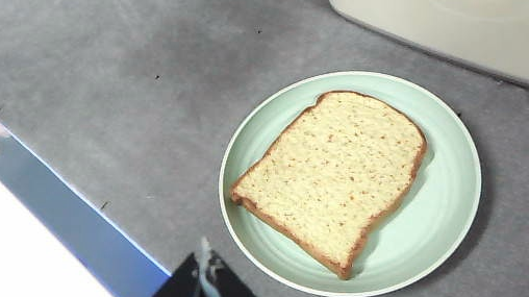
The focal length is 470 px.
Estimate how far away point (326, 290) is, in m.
0.346
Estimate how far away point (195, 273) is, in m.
0.113
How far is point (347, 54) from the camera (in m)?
0.454
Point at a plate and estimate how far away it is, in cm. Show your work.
Position in the image: (419, 237)
Edge pixels: (219, 184), (480, 184)
Span in pixels = 480 − 219 = 261 px
Actual span ≈ 19.5 cm
Distance from the camera = focal length × actual span ÷ span in pixels = 470 × 19.5 ÷ 261 = 35.1 cm
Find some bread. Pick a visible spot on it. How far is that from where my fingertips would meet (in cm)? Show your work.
Where the fingertips would meet: pixel (203, 264), depth ≈ 13.4 cm
Bread: pixel (339, 167), depth ≈ 38.0 cm
Forward = object depth − fingertip depth = 38.0 − 13.4 = 24.6 cm
Right of the fingertips ≈ 11.0 cm
Down from the fingertips ≈ -3.1 cm
Total distance = √(forward² + right² + down²) = √(24.6² + 11.0² + (-3.1)²) = 27.1 cm
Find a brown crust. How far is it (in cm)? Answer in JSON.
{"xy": [343, 271], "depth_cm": 34.6}
